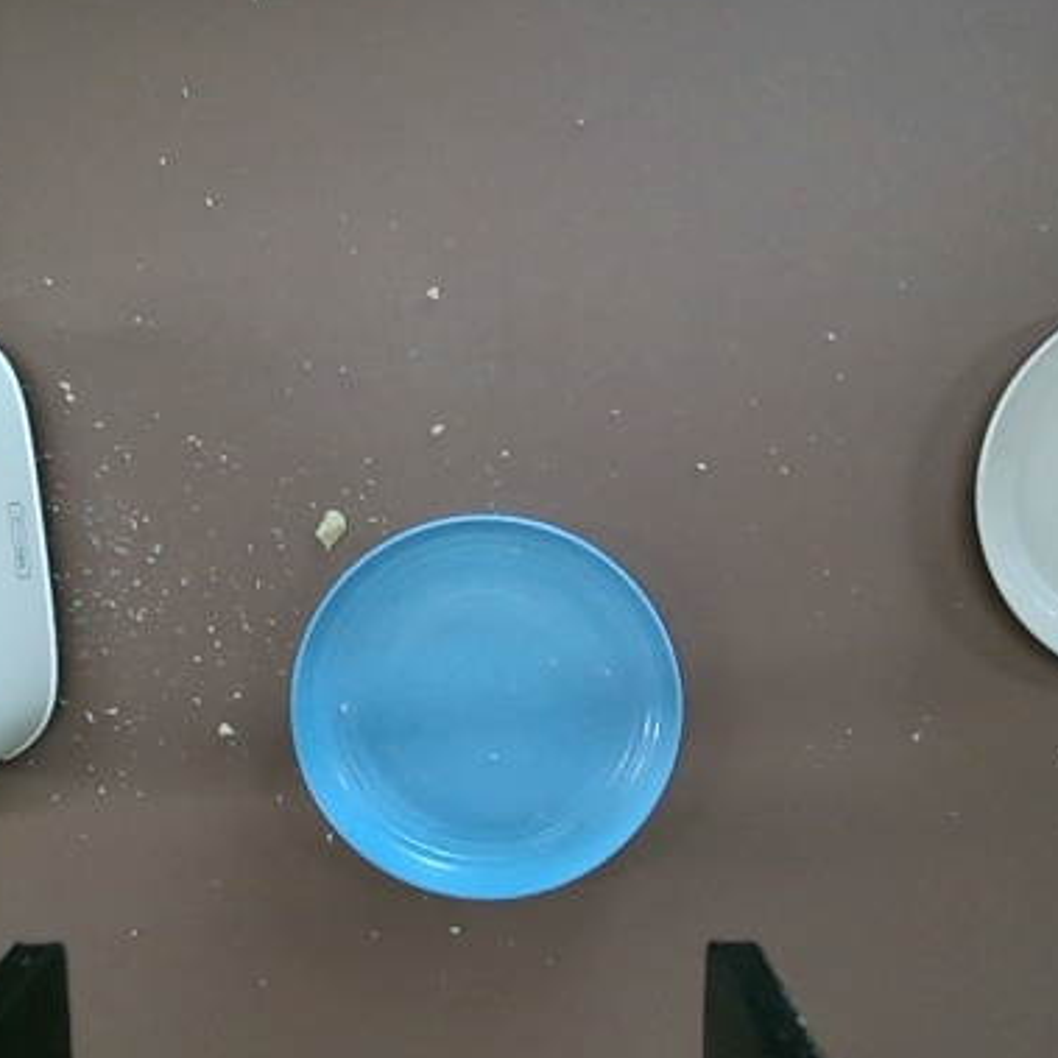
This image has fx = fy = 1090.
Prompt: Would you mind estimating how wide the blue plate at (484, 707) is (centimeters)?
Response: ~19.8 cm

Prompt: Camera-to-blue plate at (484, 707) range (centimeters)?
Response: ~56.4 cm

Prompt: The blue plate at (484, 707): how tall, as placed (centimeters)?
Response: ~1.9 cm

